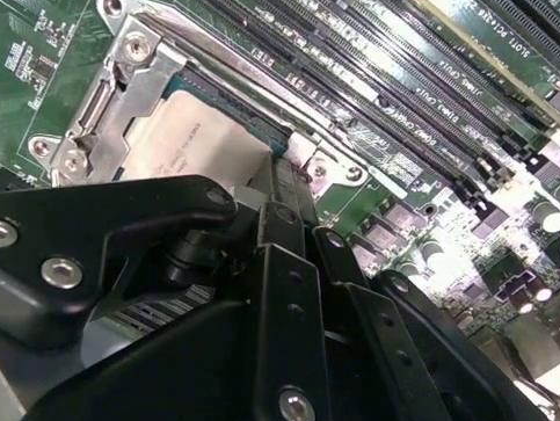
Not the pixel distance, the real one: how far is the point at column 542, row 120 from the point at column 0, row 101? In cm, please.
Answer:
about 17.7 centimeters
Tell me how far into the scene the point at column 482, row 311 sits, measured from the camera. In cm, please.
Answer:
about 19.7 centimeters
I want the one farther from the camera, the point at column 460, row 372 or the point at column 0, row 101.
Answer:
the point at column 0, row 101
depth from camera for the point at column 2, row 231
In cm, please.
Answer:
about 6.9 centimeters
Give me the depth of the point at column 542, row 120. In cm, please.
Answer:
about 14.7 centimeters
